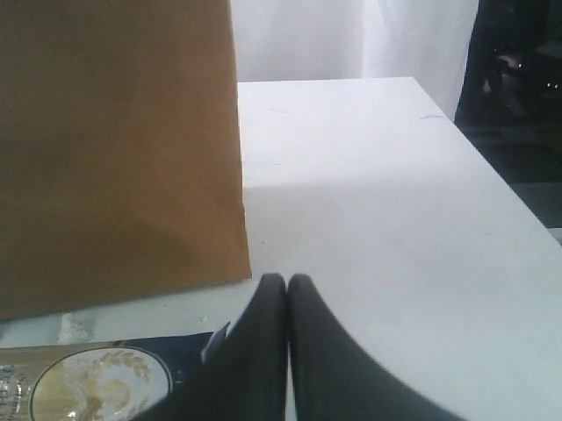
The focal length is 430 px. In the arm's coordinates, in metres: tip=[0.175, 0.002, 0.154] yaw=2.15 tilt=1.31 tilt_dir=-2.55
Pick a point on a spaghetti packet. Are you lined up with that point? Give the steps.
Spaghetti packet: pixel (97, 381)
Where the gripper would land if it went straight down: below the image
Offset right in the image: about -0.113 m
Offset up in the image: about 0.075 m
Image right, in the arm's axes = (cos(yaw), sin(yaw)) = (cos(2.15), sin(2.15)) = (-0.547, 0.837)
Image up, in the arm's axes = (-sin(yaw), cos(yaw)) = (-0.837, -0.547)
Move = offset right * image right + offset up * image up = -0.113 * (-0.547, 0.837) + 0.075 * (-0.837, -0.547) = (-0.001, -0.136) m
New position = tip + move = (0.175, 0.002) + (-0.001, -0.136) = (0.174, -0.134) m
Length of the move = sqrt((-0.001)^2 + (-0.136)^2) = 0.136 m
Lined up (within 0.02 m)? 0.136 >= 0.02, so no
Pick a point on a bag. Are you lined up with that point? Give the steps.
Bag: pixel (115, 149)
Where the gripper would land if it went straight down: below the image
Offset right in the image: about -0.093 m
Offset up in the image: about 0.139 m
Image right, in the arm's axes = (cos(yaw), sin(yaw)) = (cos(2.15), sin(2.15)) = (-0.547, 0.837)
Image up, in the arm's axes = (-sin(yaw), cos(yaw)) = (-0.837, -0.547)
Move = offset right * image right + offset up * image up = -0.093 * (-0.547, 0.837) + 0.139 * (-0.837, -0.547) = (-0.065, -0.154) m
New position = tip + move = (0.175, 0.002) + (-0.065, -0.154) = (0.110, -0.152) m
Length of the move = sqrt((-0.065)^2 + (-0.154)^2) = 0.167 m
Lined up (within 0.02 m)? 0.167 >= 0.02, so no
